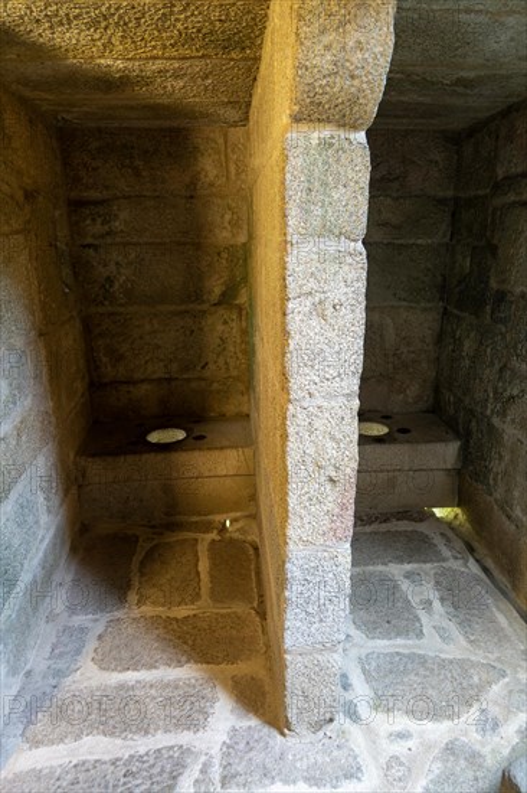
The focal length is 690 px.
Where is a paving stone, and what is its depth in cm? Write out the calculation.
Location: (124, 710)
Opposite edges: (26, 731), (216, 698)
Size in pixels = √((216 - 26)² + (731 - 698)²) = 193 px
Actual size ≈ 66.7 cm
Depth = focal length × actual size / size in pixels = 690 × 66.7 / 193 = 238.5 cm
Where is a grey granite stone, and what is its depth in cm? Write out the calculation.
Location: (393, 548)
Opposite edges: (352, 548), (438, 548)
Size in pixels = 438 - 352 = 86 px
Actual size ≈ 40.2 cm
Depth = focal length × actual size / size in pixels = 690 × 40.2 / 86 = 322.5 cm
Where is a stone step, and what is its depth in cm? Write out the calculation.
Location: (166, 472)
Opposite edges: (78, 479), (252, 464)
Size in pixels = √((252 - 78)² + (479 - 464)²) = 175 px
Actual size ≈ 84.5 cm
Depth = focal length × actual size / size in pixels = 690 × 84.5 / 175 = 333.2 cm
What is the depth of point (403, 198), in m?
3.462
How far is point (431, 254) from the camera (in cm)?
355.3
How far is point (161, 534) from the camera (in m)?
3.293
